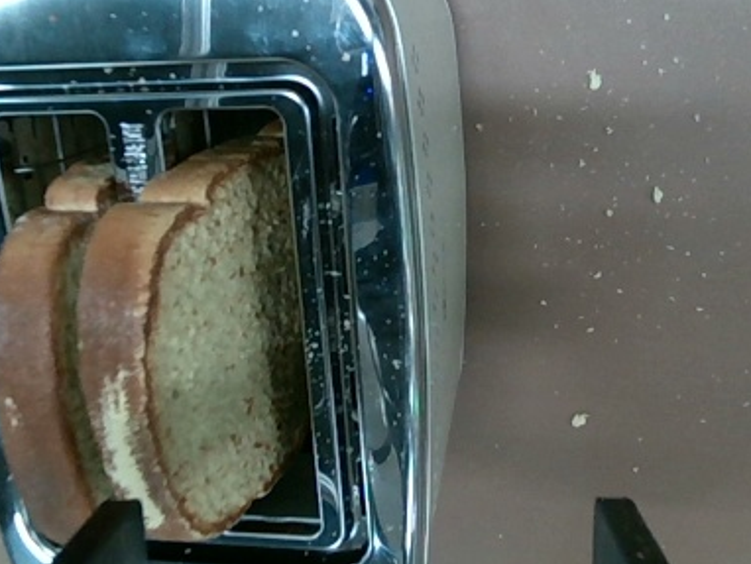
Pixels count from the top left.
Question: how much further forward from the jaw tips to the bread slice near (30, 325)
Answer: 3.0 cm more.

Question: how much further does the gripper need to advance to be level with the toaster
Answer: 4.7 cm in the pointing direction.

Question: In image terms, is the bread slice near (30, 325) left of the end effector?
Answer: yes

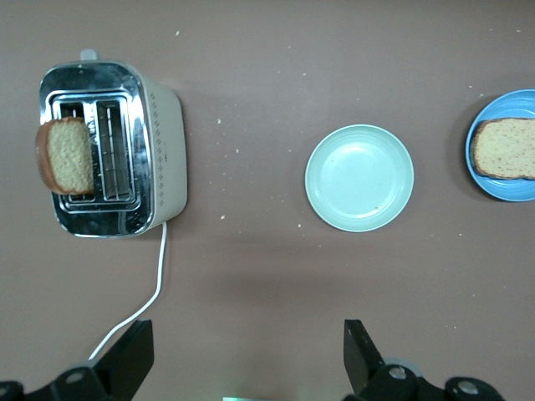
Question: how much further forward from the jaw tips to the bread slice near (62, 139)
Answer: 27.6 cm more.

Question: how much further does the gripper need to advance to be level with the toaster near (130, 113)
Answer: 29.6 cm in the pointing direction.

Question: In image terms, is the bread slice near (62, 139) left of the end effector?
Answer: yes

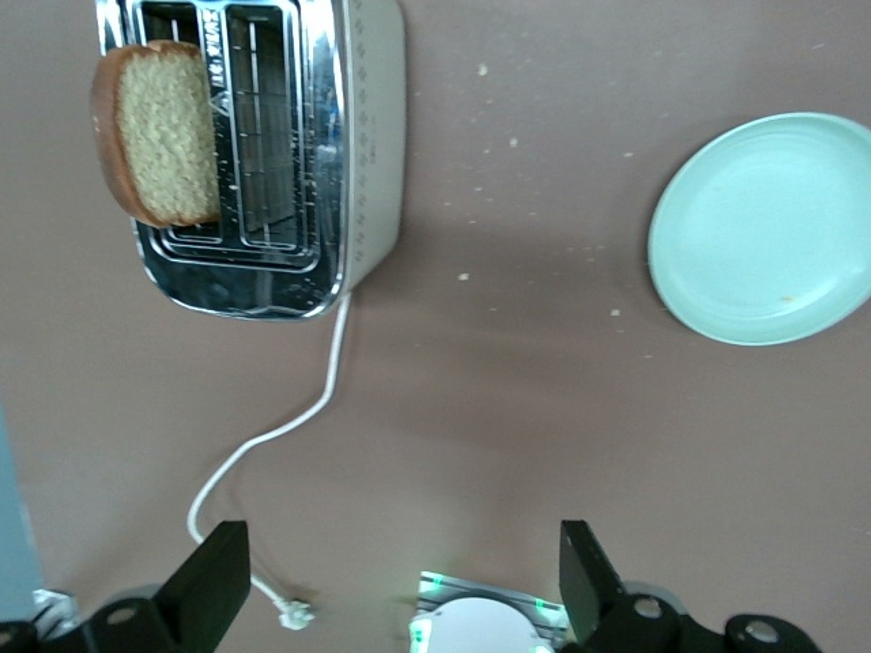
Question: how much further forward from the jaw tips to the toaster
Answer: 15.7 cm more.

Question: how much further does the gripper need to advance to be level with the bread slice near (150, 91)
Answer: 15.1 cm in the pointing direction.

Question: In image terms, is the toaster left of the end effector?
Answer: yes

